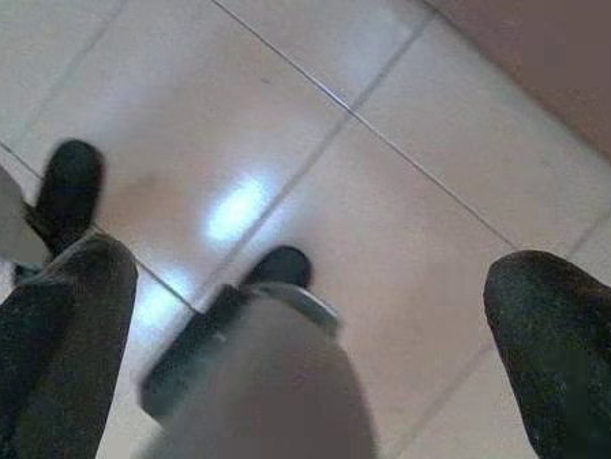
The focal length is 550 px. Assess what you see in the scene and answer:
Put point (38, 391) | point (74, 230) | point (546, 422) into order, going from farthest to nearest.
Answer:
point (74, 230)
point (546, 422)
point (38, 391)

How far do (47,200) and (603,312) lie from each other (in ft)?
2.044

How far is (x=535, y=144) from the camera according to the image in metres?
0.649

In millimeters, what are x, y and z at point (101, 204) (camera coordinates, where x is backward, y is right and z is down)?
(-646, -246, -31)

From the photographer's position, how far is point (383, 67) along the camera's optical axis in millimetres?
643

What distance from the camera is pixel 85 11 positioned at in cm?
63.5

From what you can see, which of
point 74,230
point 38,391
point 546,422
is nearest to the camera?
point 38,391

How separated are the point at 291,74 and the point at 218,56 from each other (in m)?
0.088

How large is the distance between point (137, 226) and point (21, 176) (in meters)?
0.154

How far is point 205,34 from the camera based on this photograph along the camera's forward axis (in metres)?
0.641

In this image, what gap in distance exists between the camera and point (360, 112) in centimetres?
64.8

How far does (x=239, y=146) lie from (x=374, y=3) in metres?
0.224

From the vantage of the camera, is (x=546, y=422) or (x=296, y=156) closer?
(x=546, y=422)

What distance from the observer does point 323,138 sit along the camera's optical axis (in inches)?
25.45

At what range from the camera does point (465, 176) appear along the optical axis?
0.650 meters

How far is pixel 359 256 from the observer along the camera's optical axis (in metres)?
0.652

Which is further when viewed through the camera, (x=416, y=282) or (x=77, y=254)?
(x=416, y=282)

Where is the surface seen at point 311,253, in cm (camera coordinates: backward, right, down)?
(-65.3, 0.6, 2.7)

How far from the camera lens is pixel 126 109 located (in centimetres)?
64.3

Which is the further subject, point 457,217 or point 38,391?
point 457,217

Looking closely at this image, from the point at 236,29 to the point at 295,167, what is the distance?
175 mm

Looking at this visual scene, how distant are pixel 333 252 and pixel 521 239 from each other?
216 mm

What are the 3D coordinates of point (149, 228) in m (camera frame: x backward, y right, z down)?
(-0.646, -0.188, -0.002)
